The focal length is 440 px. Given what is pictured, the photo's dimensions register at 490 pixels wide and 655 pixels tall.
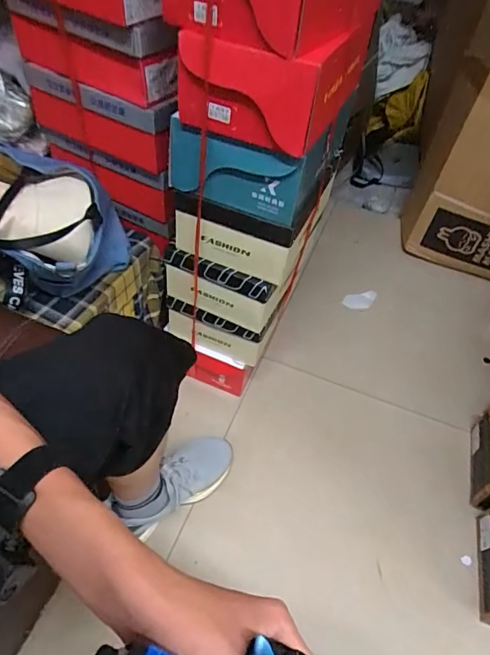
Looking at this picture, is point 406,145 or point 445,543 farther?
point 406,145

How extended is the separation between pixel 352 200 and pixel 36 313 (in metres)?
1.34

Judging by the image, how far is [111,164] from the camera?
85.2 cm

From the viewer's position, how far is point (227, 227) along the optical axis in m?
0.74

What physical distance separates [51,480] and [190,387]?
2.438ft

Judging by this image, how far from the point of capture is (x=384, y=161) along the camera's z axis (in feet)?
5.68

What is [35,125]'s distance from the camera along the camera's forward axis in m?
0.92

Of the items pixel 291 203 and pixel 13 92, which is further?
pixel 13 92

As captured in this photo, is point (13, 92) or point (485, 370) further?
point (485, 370)

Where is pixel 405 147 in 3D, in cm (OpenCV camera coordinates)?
(61.6, -69.1, 171.9)

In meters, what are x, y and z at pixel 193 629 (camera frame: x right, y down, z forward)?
(-0.030, 0.172, 0.246)

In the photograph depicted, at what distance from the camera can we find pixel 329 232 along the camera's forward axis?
1.42 metres

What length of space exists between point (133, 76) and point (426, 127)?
1323 mm

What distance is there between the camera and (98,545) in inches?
10.26

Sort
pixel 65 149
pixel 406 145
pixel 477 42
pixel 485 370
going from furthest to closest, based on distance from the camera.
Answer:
pixel 406 145
pixel 477 42
pixel 485 370
pixel 65 149

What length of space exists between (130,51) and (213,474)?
729mm

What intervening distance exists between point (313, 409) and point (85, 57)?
820 mm

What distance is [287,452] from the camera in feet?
3.11

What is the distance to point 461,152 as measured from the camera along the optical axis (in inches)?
46.29

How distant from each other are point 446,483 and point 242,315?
56.3cm

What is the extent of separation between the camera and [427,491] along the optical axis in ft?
3.00

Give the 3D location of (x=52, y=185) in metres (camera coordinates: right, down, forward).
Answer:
(-0.297, -0.217, 0.675)

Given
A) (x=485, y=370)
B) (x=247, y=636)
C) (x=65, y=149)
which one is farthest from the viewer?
(x=485, y=370)
